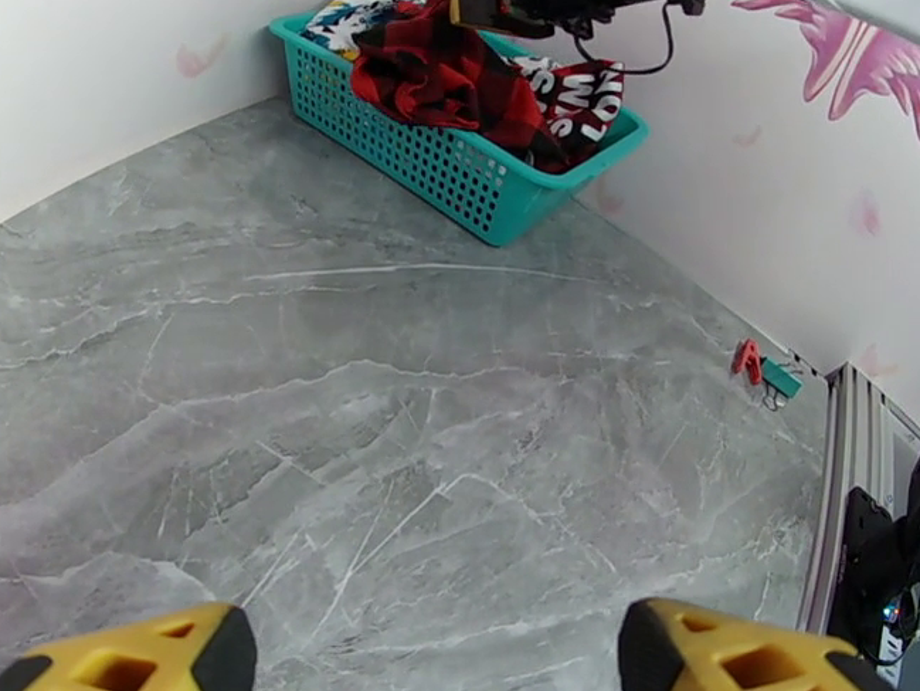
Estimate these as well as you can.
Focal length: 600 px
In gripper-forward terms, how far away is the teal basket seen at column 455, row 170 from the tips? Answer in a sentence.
Ignoring sideways offset, the teal basket seen at column 455, row 170 is ahead of the fingertips along the tool axis by 0.45 meters.

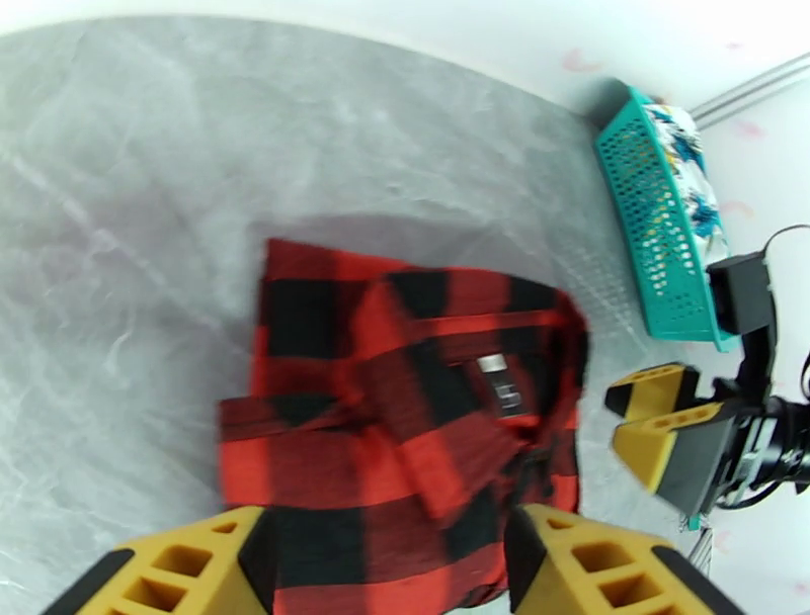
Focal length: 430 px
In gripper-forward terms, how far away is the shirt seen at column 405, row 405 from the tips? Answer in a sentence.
Ignoring sideways offset, the shirt seen at column 405, row 405 is ahead of the fingertips along the tool axis by 0.09 meters.

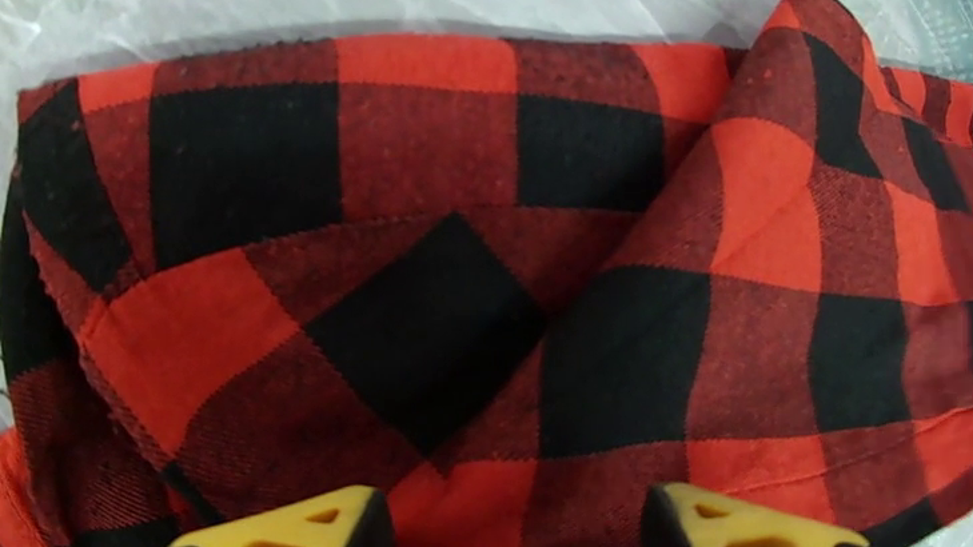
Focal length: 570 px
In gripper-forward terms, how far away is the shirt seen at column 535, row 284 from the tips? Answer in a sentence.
Ignoring sideways offset, the shirt seen at column 535, row 284 is ahead of the fingertips along the tool axis by 0.04 meters.

